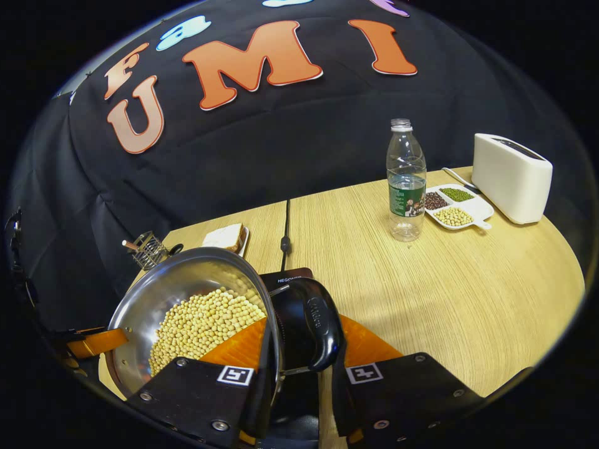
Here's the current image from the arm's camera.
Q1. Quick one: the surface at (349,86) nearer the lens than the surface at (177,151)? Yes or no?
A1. yes

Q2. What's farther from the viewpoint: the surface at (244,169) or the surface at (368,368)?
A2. the surface at (244,169)

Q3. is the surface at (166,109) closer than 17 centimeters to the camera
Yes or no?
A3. no

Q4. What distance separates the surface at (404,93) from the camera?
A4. ~41.2 centimeters

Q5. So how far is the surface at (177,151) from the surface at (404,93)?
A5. ~71.6 centimeters

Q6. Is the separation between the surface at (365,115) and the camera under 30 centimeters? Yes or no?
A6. no

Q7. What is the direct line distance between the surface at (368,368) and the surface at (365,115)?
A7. ~61.8 centimeters

